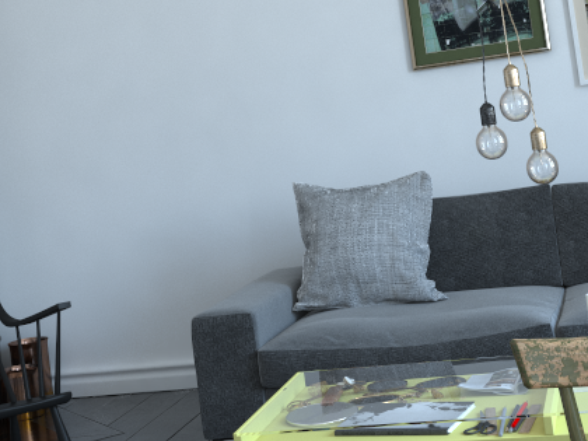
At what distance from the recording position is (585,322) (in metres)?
3.83

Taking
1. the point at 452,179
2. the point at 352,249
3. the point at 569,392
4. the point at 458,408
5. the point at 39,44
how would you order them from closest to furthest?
1. the point at 569,392
2. the point at 352,249
3. the point at 452,179
4. the point at 39,44
5. the point at 458,408

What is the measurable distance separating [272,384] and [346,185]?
1296mm

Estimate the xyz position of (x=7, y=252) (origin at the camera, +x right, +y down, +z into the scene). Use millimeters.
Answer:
(-1281, 139, 5576)

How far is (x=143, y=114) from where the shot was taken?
5.35 meters

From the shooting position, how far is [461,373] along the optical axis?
1155 centimetres

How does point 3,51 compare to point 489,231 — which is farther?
point 3,51

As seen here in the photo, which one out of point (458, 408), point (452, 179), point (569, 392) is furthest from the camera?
point (458, 408)

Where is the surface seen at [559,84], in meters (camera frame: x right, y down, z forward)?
(1.06, -0.54, 4.90)

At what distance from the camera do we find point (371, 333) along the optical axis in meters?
4.07

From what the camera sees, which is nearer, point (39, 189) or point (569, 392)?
point (569, 392)

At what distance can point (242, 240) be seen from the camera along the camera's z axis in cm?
530

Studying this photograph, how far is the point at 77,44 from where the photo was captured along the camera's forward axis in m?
5.38

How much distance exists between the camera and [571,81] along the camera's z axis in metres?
4.89

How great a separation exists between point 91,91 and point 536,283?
2.11 meters

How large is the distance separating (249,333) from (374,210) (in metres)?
0.72

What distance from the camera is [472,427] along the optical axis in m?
2.83

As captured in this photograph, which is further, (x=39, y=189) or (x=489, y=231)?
(x=39, y=189)

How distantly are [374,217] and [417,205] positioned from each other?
19 centimetres

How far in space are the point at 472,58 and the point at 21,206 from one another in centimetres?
211

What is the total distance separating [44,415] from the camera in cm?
528

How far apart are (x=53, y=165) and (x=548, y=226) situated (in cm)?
220

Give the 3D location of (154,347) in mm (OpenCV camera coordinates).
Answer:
(-602, 540, 5452)
